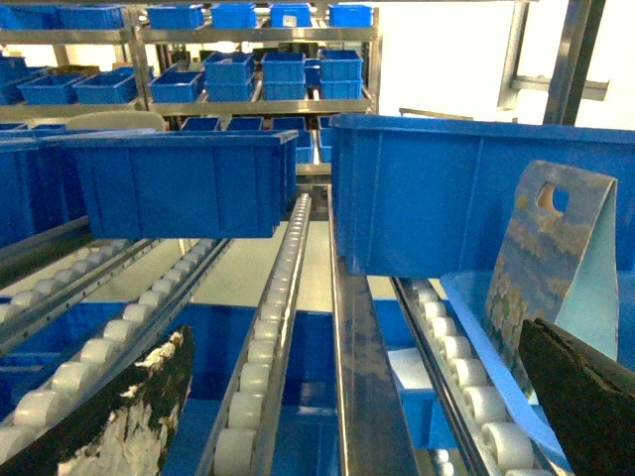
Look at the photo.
In camera coordinates, the spot at [568, 87] has a depth of 32.6 in.
The photo places the conveyor at [268, 327] at a depth of 15.6 in.
The vector from the conveyor at [268, 327] to the spot at [416, 299] has a length of 7.0 in.
The depth of the spot at [563, 228] is 10.4 in.
Depth-wise, of the spot at [416, 299] and the spot at [490, 139], the nearer is the spot at [490, 139].
